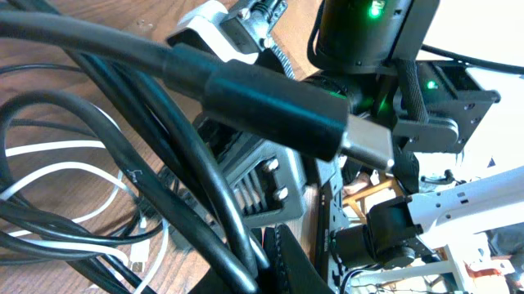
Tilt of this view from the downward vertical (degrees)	58 deg
